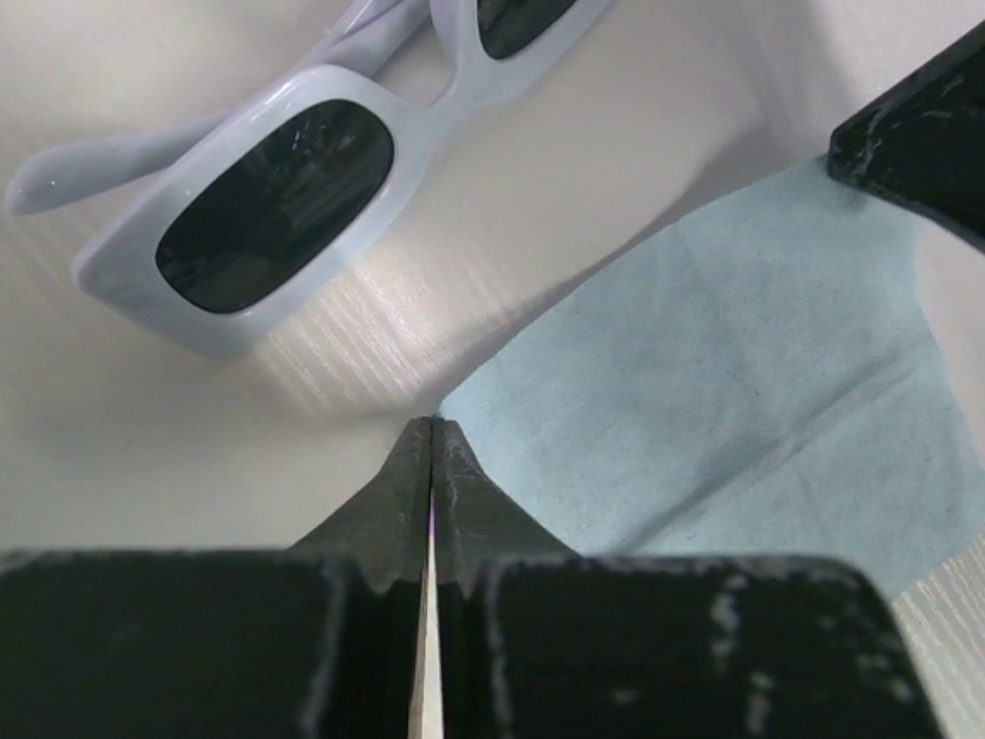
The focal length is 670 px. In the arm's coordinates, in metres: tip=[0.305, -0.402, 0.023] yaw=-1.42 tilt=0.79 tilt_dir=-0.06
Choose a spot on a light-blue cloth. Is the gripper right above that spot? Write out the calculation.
Light-blue cloth: pixel (738, 393)
Spot straight below the gripper: (426, 429)
Offset right in the picture ≈ 0.082 m
Offset up in the picture ≈ 0.005 m
Picture right, in the arm's axes = (cos(yaw), sin(yaw)) = (cos(-1.42), sin(-1.42)) = (0.150, -0.989)
Picture up, in the arm's axes = (-sin(yaw), cos(yaw)) = (0.989, 0.150)
Move = offset right × picture right + offset up × picture up = 0.082 × (0.150, -0.989) + 0.005 × (0.989, 0.150) = (0.017, -0.080) m
Target = tip + move = (0.305, -0.402) + (0.017, -0.080) = (0.322, -0.482) m
Distance to move = √(0.017² + (-0.080)²) = 0.082 m
Lined up (within 0.02 m)? 0.082 ≥ 0.02, so no
